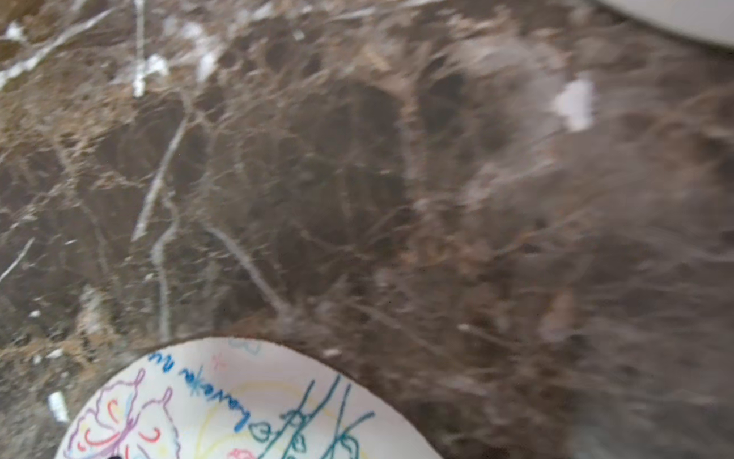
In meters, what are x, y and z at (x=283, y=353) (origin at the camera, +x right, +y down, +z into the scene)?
(-0.026, 0.035, 0.112)

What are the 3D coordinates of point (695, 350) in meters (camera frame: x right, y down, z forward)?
(0.071, 0.025, 0.101)

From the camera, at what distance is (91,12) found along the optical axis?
120 millimetres

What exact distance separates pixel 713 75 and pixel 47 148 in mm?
197

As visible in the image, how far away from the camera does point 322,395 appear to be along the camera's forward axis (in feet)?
0.363

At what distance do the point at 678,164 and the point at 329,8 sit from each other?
9.2cm

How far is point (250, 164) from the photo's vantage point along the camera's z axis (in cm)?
11.4

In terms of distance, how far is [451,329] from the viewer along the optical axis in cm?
10.7

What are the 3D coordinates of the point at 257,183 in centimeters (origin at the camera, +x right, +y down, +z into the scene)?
(-3.4, -1.3, 11.3)

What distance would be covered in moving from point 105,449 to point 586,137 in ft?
0.570

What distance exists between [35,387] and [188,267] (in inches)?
3.30

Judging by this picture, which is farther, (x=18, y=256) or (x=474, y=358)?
(x=18, y=256)

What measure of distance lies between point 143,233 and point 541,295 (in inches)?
4.73

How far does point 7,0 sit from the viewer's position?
0.125m

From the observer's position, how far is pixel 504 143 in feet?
0.342

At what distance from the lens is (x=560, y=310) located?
0.340 feet

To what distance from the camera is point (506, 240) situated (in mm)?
105

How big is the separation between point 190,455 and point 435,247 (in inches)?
3.91

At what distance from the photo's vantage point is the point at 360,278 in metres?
0.110

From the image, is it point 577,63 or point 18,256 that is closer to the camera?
point 577,63
